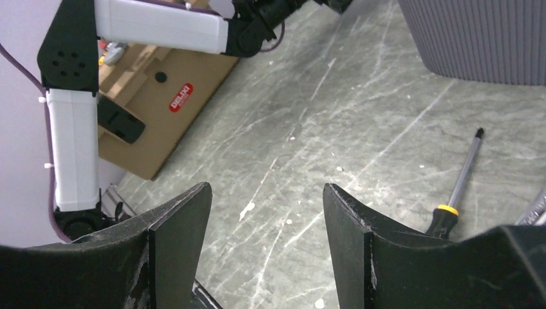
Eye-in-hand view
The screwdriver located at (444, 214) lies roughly 18.7 cm from the fingertips.
